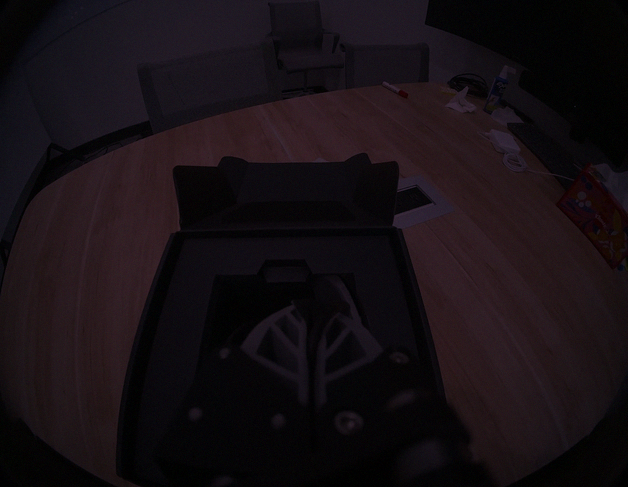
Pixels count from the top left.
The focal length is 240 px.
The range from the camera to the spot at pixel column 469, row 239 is 41.7 centimetres.
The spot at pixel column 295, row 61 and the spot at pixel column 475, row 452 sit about 229.9 centimetres from each other.
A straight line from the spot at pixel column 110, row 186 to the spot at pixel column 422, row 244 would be 69.9 centimetres long.
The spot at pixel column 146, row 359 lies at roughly 16.2 centimetres from the camera.
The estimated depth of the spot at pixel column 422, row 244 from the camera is 40.9 centimetres.
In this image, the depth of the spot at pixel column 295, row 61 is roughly 174.4 centimetres.
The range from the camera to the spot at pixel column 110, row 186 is 50.4 centimetres.
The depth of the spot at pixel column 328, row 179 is 49.4 centimetres.
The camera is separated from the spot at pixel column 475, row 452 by 22.2 centimetres.
